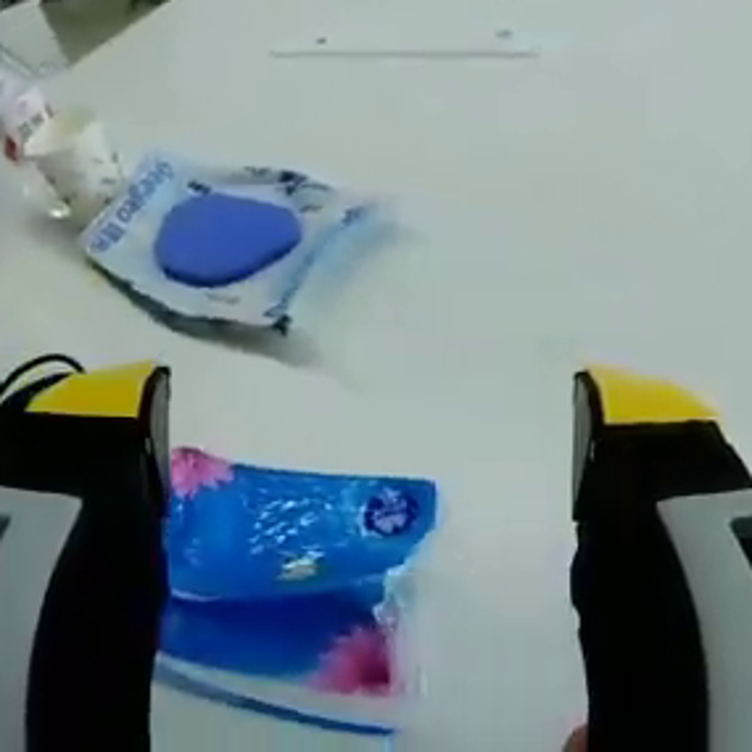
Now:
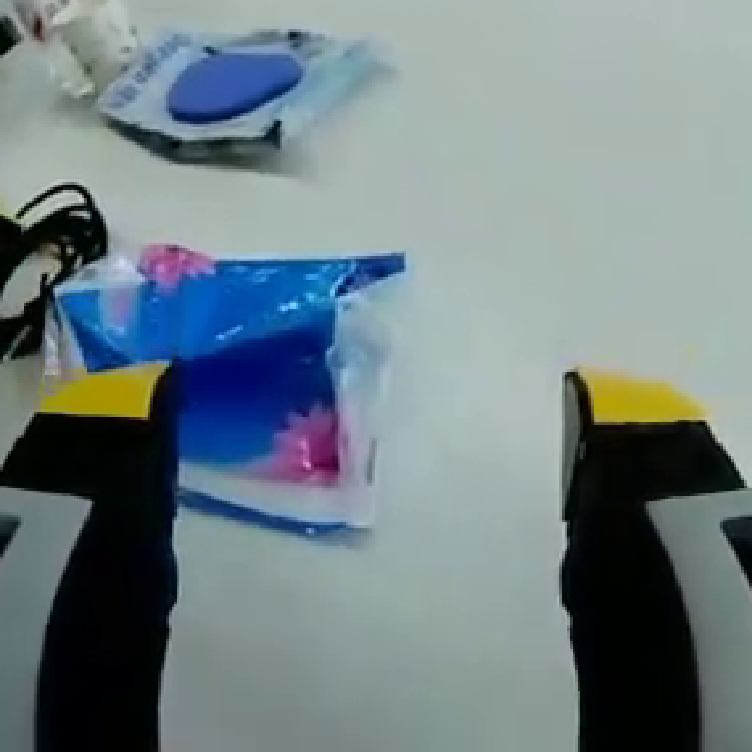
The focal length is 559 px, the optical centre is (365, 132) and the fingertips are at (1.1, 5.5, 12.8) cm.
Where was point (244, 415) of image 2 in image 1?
[288, 639]
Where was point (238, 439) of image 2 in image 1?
[284, 657]
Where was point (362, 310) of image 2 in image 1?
[407, 577]
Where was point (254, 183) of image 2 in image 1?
[259, 367]
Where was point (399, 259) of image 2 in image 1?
[430, 488]
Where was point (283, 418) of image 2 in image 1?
[327, 640]
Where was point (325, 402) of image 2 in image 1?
[367, 625]
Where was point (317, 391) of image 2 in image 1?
[358, 615]
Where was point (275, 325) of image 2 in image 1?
[319, 583]
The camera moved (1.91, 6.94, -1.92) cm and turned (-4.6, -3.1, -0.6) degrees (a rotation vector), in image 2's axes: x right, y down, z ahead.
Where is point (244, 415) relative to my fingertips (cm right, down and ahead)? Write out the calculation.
Match in image 1: (288, 639)
Lens distortion: too large to triangulate
Estimated depth ≈ 16.6 cm
Right of the camera ≈ -4.0 cm
Down from the camera ≈ 9.4 cm
From the fingertips = (right, down, depth) - fingertips = (-4.0, 9.4, 16.6) - (1.1, 5.5, 12.8) = (-5.1, 3.9, 3.8) cm
Would the fingertips close on that exact spot? no
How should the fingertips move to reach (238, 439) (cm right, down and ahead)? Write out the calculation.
Match in image 1: (284, 657)
Lens distortion: too large to triangulate
Estimated depth ≈ 16.1 cm
Right of the camera ≈ -4.2 cm
Down from the camera ≈ 10.1 cm
From the fingertips = (right, down, depth) - fingertips = (-4.2, 10.1, 16.1) - (1.1, 5.5, 12.8) = (-5.3, 4.6, 3.3) cm
Would the fingertips close on that exact spot? no
